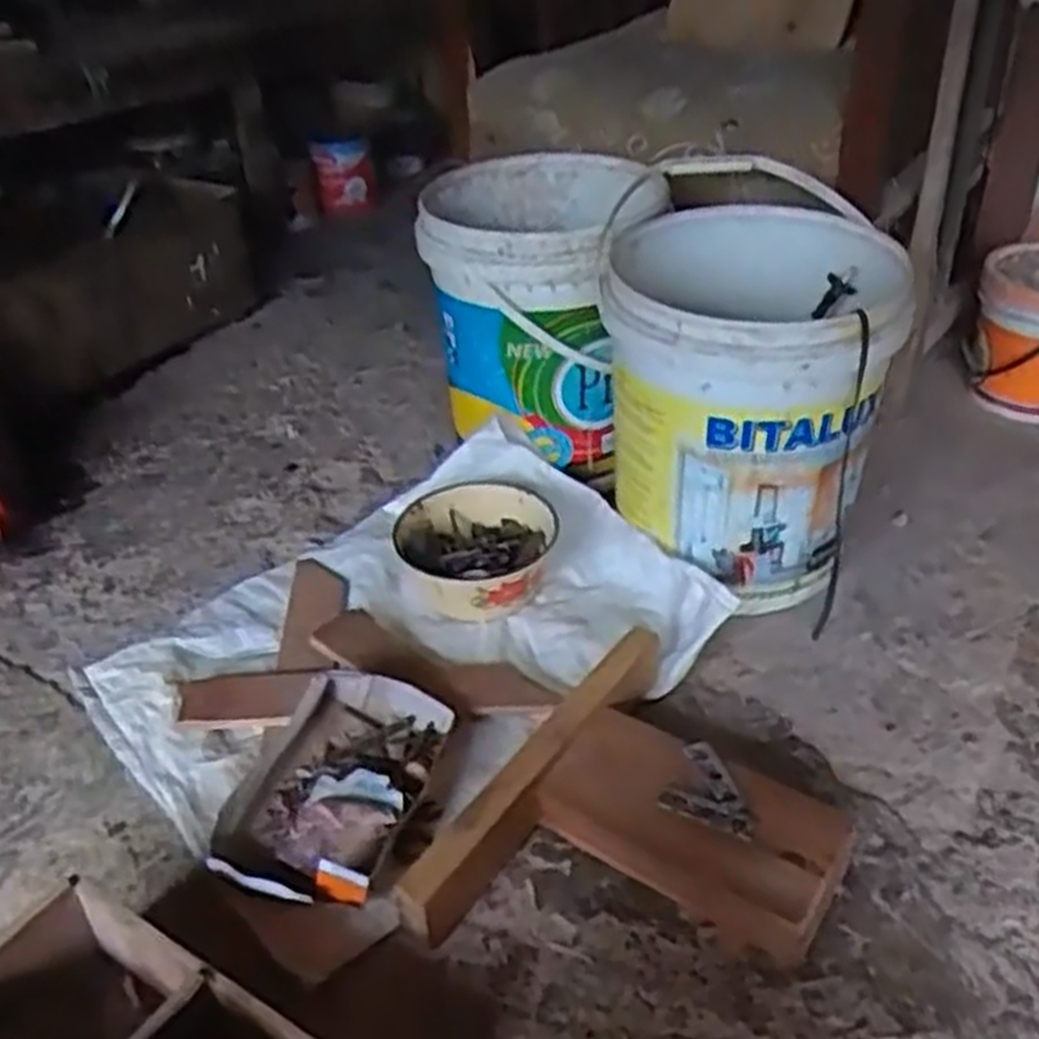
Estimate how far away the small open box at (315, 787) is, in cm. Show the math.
Edge pixels: (394, 679), (270, 897)
Physical size ≈ 22.8 cm
Size in the image = √((394 − 270)² + (897 − 679)²) = 251 px
Focal length ≈ 1000 px
Depth = focal length × physical size ÷ size in the image = 1000 × 22.8 ÷ 251 = 90.8 cm
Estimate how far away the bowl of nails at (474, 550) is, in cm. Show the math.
Edge pixels: (391, 537), (557, 537)
Physical size ≈ 19.2 cm
Size in the image = 557 − 391 = 166 px
Depth = focal length × physical size ÷ size in the image = 1000 × 19.2 ÷ 166 = 115.7 cm
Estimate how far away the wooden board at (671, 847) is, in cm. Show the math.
Edge pixels: (552, 767), (832, 900)
Physical size ≈ 26.9 cm
Size in the image = √((832 − 552)² + (900 − 767)²) = 310 px
Depth = focal length × physical size ÷ size in the image = 1000 × 26.9 ÷ 310 = 86.8 cm
